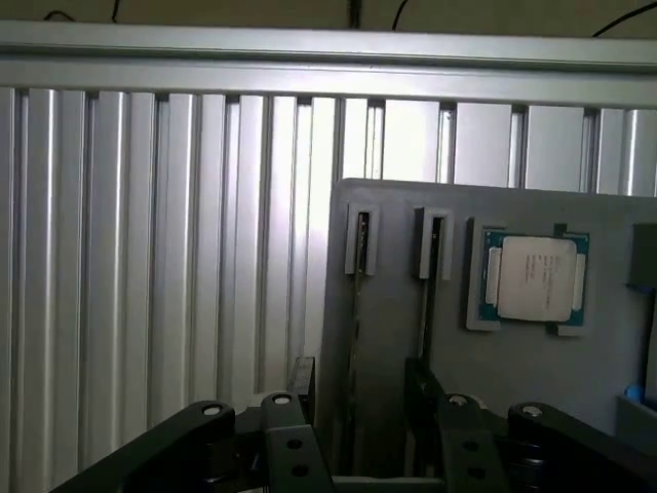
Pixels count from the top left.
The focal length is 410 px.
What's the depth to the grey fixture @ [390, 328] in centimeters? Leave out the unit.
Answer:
21.8
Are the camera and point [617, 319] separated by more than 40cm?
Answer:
no
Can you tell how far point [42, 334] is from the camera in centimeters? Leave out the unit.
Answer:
23.4
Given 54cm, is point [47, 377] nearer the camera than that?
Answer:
yes
